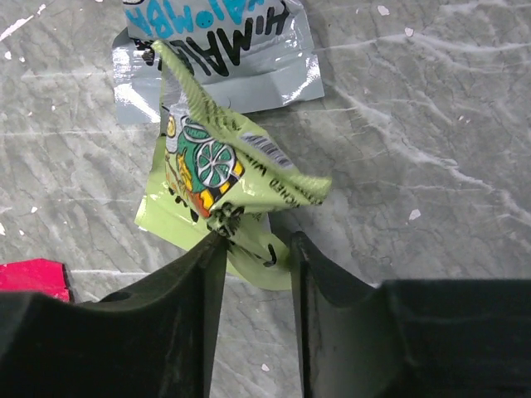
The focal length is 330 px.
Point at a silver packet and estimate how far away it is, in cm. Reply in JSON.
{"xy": [247, 49], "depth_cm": 13.0}
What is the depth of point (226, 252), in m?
0.141
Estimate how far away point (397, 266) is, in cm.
14.5
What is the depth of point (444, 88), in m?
0.129
